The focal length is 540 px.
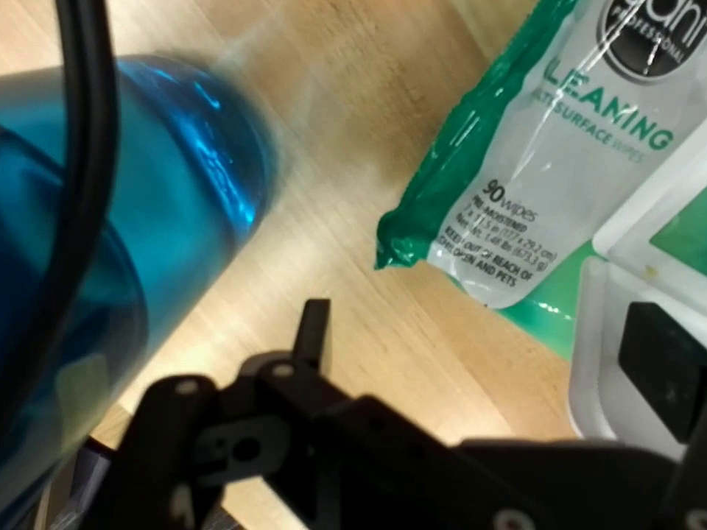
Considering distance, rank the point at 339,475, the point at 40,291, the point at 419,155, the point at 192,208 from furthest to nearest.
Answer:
the point at 419,155, the point at 192,208, the point at 40,291, the point at 339,475

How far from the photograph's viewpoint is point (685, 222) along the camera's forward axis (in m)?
0.161

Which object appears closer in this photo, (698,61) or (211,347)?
(698,61)

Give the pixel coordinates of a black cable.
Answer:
[87,110]

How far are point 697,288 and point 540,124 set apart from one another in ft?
0.261

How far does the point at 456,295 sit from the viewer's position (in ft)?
0.809

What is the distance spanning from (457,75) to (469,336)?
0.391 feet

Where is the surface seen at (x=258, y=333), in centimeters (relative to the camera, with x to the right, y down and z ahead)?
(-4.8, 3.5, 28.1)

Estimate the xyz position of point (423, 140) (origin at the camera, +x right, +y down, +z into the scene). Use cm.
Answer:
(2.8, -5.0, 21.8)

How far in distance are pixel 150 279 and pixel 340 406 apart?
8.2cm

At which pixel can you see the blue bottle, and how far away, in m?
(159, 199), 0.162 m

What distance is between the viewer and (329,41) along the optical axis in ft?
0.685

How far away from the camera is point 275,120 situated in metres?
0.227

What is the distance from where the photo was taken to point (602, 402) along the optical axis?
0.141m

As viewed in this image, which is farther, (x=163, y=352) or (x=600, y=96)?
(x=163, y=352)

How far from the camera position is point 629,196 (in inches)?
6.26

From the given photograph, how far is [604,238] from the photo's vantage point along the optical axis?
6.58 inches

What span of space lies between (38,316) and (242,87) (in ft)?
0.451

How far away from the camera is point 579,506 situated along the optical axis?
8.1cm
